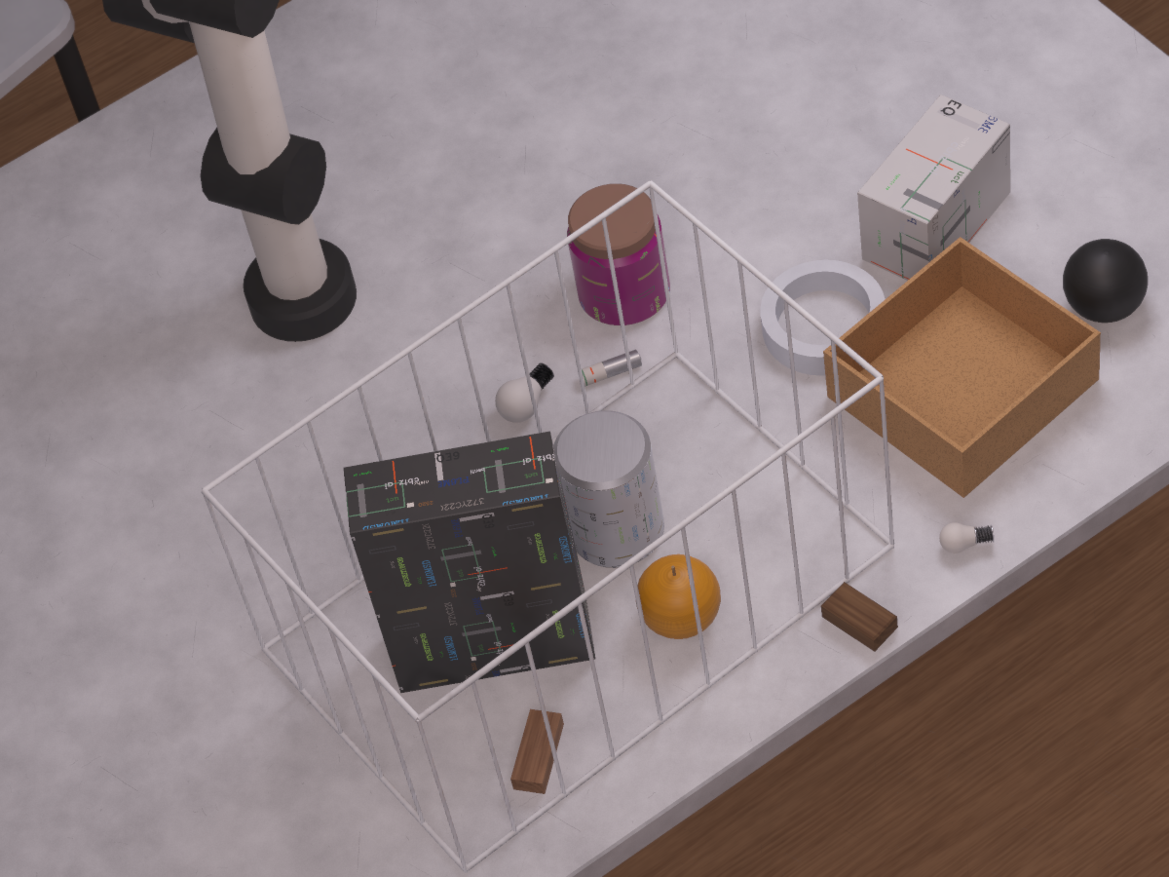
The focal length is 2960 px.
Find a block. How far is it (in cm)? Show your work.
Location: (859, 616)
Endpoints: (830, 597), (889, 636)
Apparent size = √((889 − 830)² + (636 − 597)²) = 71 px
Real size ≈ 5.3 cm
Depth = focal length × real size ÷ apparent size = 2960 × 5.3 ÷ 71 = 221.0 cm
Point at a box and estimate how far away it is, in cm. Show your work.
Location: (934, 187)
Endpoints: (873, 264), (996, 119)
Apparent size = √((996 − 873)² + (264 − 119)²) = 190 px
Real size ≈ 15.3 cm
Depth = focal length × real size ÷ apparent size = 2960 × 15.3 ÷ 190 = 238.4 cm
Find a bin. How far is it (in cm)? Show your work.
Location: (965, 365)
Endpoints: (887, 430), (1043, 293)
Apparent size = √((1043 − 887)² + (430 − 293)²) = 208 px
Real size ≈ 16.5 cm
Depth = focal length × real size ÷ apparent size = 2960 × 16.5 ÷ 208 = 234.8 cm
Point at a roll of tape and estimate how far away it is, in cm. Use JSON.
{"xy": [804, 285], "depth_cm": 240.5}
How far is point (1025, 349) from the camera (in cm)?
235.0
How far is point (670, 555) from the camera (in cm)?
221.3
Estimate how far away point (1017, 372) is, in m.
2.337
